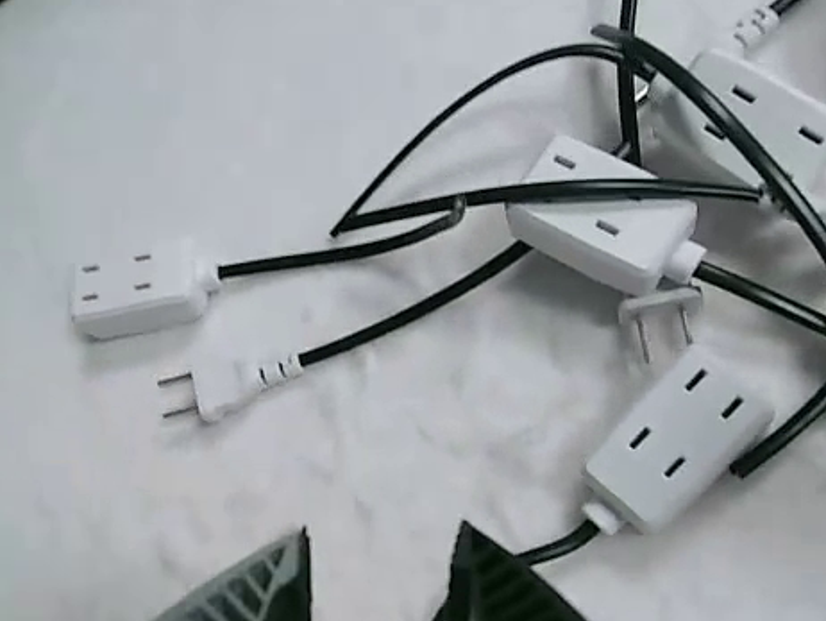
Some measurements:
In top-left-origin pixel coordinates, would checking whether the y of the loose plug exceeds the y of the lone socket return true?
yes

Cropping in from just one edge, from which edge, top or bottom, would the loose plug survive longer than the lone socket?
top

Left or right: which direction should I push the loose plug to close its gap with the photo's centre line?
right

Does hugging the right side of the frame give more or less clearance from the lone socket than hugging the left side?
more

